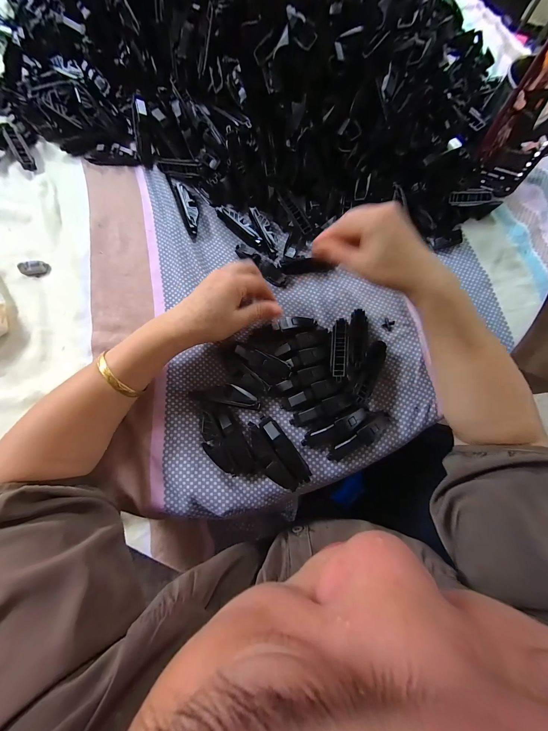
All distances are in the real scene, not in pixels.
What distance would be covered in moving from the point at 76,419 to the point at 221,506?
0.159 metres

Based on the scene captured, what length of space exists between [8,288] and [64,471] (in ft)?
0.854

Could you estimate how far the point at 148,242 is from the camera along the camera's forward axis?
35.9 cm

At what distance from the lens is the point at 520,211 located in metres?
0.383

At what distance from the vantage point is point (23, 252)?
1.136 feet

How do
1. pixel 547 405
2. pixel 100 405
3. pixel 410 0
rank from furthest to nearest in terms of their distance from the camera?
pixel 547 405
pixel 410 0
pixel 100 405

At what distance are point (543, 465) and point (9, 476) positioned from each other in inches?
18.30

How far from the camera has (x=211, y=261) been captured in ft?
1.148

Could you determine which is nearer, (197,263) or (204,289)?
(204,289)

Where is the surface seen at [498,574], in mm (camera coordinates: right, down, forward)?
(173, 161, 206)

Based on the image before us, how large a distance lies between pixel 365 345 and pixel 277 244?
18.1 centimetres

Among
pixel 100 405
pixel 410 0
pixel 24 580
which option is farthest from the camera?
pixel 410 0

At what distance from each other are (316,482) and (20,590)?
0.786 feet

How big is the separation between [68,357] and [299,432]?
285mm

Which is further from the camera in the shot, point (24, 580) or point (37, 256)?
point (37, 256)

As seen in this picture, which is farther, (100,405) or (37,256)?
(37,256)

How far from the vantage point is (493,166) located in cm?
37.0

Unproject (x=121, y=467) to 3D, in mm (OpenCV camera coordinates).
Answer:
(-163, 109, 285)

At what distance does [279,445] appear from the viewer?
279mm

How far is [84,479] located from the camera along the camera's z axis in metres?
0.275

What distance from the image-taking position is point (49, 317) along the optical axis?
1.069ft

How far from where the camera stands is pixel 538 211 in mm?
377

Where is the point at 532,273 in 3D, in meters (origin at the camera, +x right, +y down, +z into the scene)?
(0.341, -0.121, 0.354)
